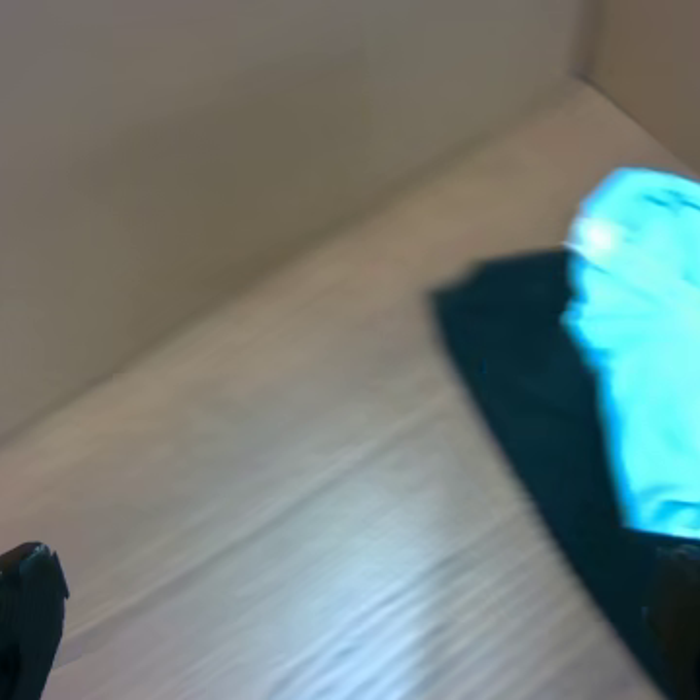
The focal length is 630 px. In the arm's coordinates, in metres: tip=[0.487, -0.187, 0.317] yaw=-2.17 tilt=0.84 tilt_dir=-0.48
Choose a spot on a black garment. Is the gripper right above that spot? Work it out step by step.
Black garment: pixel (510, 347)
Going straight down, the gripper lands at: (424, 610)
Offset right in the picture ≈ 0.066 m
Offset up in the picture ≈ 0.172 m
Picture right, in the arm's axes = (cos(yaw), sin(yaw)) = (cos(-2.17), sin(-2.17)) = (-0.564, -0.826)
Picture up, in the arm's axes = (-sin(yaw), cos(yaw)) = (0.826, -0.564)
Move = offset right × picture right + offset up × picture up = 0.066 × (-0.564, -0.826) + 0.172 × (0.826, -0.564) = (0.105, -0.152) m
Goal = tip + move = (0.487, -0.187) + (0.105, -0.152) = (0.592, -0.339) m
Length of the move = √(0.105² + (-0.152)²) = 0.185 m
Lined up (within 0.02 m)? 0.185 ≥ 0.02, so no
